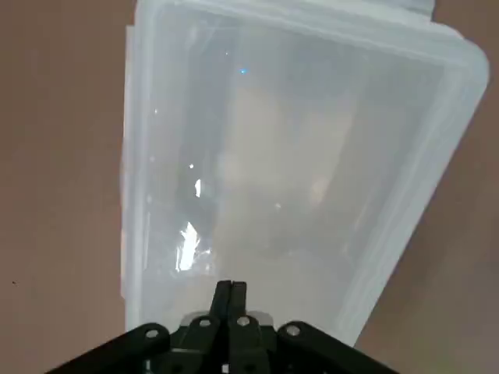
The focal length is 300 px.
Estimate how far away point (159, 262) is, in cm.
29.9
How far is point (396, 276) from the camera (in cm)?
32.3
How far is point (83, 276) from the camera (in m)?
0.34
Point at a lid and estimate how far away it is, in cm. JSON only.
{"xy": [289, 156], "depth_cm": 25.2}
